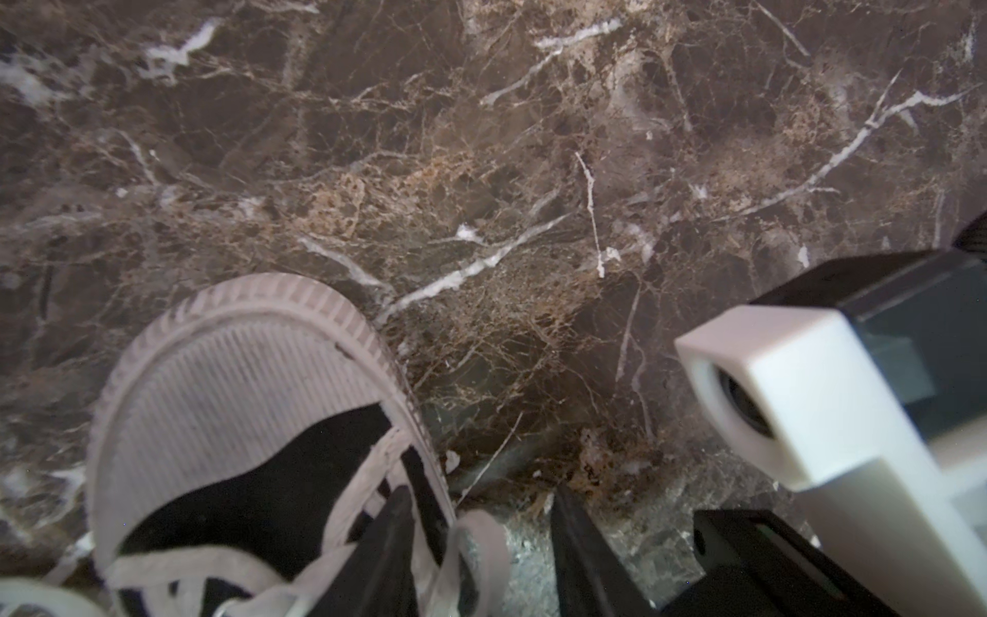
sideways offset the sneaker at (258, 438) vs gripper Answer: 59 mm left, approximately.
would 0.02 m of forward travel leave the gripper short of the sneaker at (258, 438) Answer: No.
